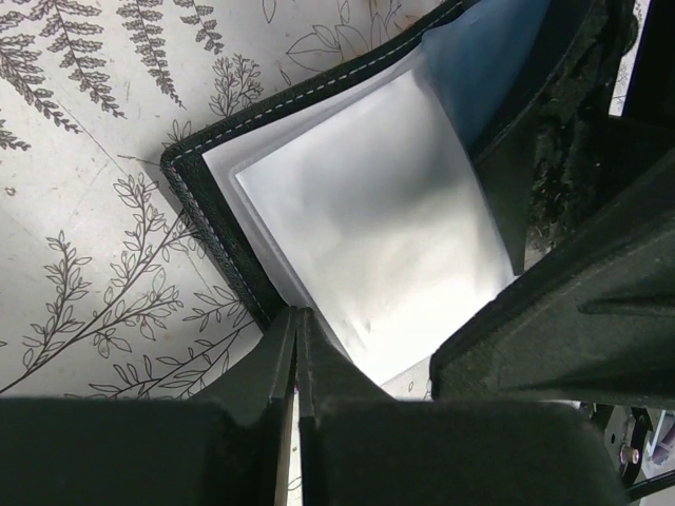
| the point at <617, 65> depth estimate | 0.134 m |
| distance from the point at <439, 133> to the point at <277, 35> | 0.065 m |
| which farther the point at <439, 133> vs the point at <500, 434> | The point at <439, 133> |
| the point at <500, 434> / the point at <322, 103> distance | 0.114 m |
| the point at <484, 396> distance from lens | 0.103 m |
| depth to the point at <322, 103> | 0.130 m |
